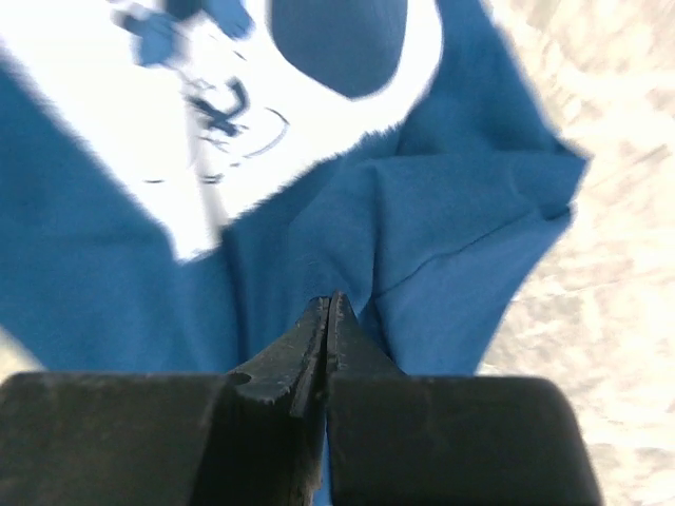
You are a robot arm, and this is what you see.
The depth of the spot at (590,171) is 232 millimeters.
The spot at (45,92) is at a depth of 164 millimeters.
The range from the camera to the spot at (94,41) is 160 millimeters.
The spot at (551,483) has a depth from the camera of 29 millimeters.
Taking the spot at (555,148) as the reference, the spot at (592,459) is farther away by 108 millimeters.
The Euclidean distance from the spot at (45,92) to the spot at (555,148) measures 231 millimeters.
